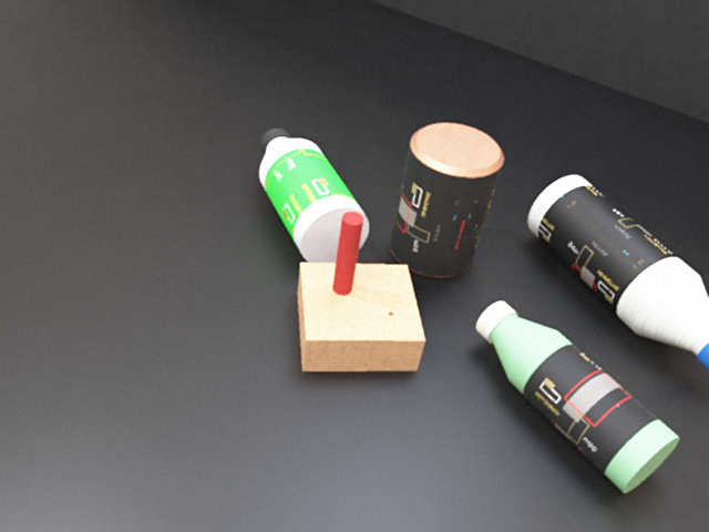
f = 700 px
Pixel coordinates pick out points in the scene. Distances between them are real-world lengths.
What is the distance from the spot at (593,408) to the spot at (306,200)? 264 mm.
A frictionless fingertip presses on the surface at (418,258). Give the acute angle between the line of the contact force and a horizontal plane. 0 deg.
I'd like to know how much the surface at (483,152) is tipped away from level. 0 deg.
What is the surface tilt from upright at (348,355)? 0 deg.
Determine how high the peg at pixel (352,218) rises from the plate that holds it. 66 mm.
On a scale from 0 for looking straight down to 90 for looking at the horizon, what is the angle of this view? 49 deg.
